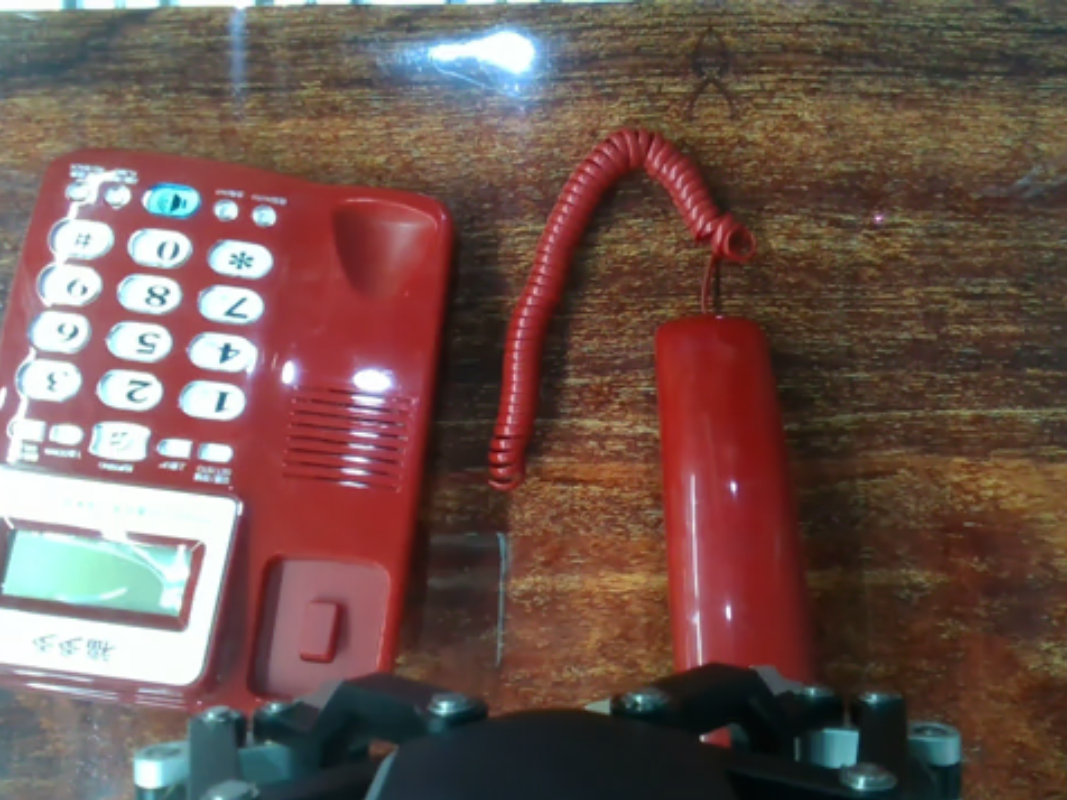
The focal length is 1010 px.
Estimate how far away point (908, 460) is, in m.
0.424
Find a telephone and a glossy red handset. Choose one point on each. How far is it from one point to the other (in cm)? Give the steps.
Telephone: pixel (193, 485), depth ≈ 36.9 cm
Glossy red handset: pixel (731, 534), depth ≈ 35.9 cm
Gap across the image ≈ 19.5 cm
Depth gap = 36.9 − 35.9 = 1.0 cm
Distance = √(gap across the image² + depth gap²) = √(19.5² + 1.0²) = 19.5 cm
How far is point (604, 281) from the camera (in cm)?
42.2
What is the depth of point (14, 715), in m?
0.417
